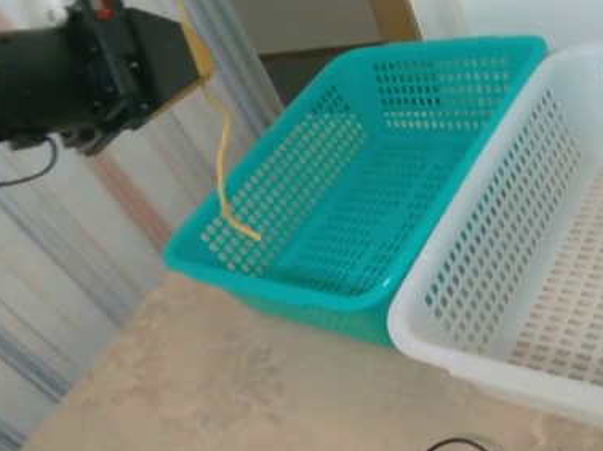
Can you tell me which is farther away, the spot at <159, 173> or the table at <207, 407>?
spot at <159, 173>
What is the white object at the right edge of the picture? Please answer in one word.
Basket
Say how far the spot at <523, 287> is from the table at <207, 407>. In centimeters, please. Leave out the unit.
30.5
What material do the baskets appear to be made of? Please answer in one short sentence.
They appear to be made of plastic.
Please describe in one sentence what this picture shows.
A dark gripper holds a yellow cord over a teal perforated basket, which sits beside a white basket on a beige surface with striped fabric to the left.
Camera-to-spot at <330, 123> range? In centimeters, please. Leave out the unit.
74.0
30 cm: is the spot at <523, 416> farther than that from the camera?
yes
